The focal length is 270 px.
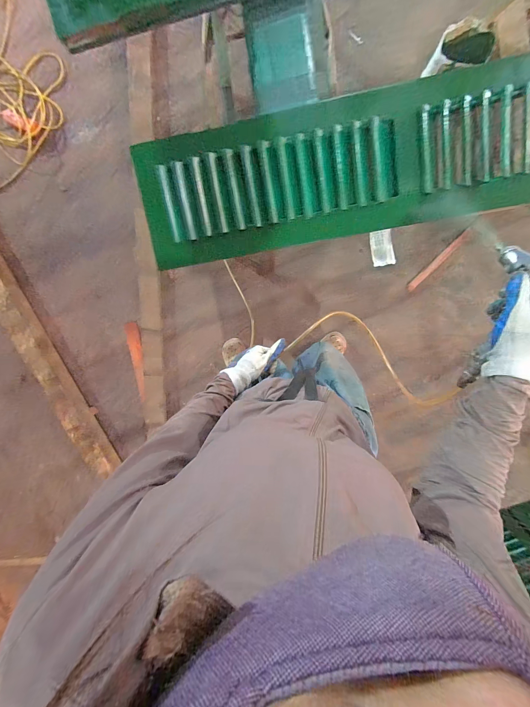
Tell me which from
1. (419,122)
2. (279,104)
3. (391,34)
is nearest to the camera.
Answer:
(419,122)

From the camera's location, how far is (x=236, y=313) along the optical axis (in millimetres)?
1330

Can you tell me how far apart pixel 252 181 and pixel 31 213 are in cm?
135.5

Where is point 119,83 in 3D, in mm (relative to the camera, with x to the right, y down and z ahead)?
(-624, -1158, 1142)

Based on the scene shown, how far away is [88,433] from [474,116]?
186.2cm

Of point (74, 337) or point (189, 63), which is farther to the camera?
point (74, 337)

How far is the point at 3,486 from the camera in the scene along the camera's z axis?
162.2 centimetres

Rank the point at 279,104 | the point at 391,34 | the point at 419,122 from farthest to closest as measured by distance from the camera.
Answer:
the point at 391,34
the point at 279,104
the point at 419,122

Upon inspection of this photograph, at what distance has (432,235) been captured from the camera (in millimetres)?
1144

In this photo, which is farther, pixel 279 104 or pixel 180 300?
pixel 180 300

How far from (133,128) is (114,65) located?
235 mm

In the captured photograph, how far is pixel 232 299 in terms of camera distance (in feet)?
4.321

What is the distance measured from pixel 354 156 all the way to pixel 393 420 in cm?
111.9

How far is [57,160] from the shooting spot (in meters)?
1.255

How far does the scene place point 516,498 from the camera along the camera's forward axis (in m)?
1.427

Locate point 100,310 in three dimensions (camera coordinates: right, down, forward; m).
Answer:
(-0.863, -0.226, 1.451)

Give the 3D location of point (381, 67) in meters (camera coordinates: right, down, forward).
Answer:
(0.519, -1.273, 1.161)

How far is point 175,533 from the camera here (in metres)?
0.221

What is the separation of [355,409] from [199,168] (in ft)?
2.133

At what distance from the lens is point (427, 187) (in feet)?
1.875

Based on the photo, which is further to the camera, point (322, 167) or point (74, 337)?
point (74, 337)

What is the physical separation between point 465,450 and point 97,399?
1.598 m

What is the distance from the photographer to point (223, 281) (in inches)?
51.05
